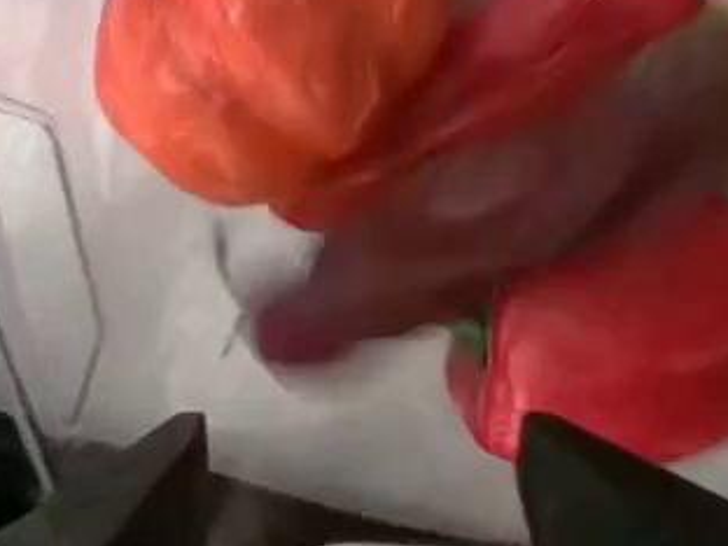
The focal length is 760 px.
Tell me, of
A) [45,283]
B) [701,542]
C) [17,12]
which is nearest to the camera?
[701,542]

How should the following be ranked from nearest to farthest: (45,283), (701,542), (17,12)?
(701,542) < (17,12) < (45,283)

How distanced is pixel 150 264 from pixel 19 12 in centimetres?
9.0

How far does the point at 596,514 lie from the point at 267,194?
0.103 metres

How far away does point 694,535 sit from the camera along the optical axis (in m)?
0.070

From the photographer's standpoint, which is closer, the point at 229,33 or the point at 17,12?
the point at 229,33

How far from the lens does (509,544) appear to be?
326mm

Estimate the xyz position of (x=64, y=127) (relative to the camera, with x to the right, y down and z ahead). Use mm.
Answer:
(-97, -47, 237)

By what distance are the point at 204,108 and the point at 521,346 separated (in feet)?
0.295

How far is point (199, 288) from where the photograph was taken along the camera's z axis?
266 millimetres

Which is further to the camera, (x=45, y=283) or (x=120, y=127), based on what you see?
(x=45, y=283)

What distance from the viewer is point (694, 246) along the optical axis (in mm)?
177

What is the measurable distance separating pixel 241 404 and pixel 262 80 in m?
0.174

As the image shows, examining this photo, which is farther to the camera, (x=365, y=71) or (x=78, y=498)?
(x=365, y=71)

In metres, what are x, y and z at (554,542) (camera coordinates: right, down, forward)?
(0.023, 0.033, 0.094)

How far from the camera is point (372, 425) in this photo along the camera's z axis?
0.296m

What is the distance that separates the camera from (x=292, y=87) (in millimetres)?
147

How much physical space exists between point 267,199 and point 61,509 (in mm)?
102

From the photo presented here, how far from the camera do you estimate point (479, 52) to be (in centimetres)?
16.6

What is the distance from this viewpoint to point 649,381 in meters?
0.178

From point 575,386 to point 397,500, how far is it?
157 millimetres

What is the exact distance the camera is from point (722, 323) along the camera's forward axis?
0.576ft

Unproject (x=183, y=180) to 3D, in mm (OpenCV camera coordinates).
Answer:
(-40, -20, 164)
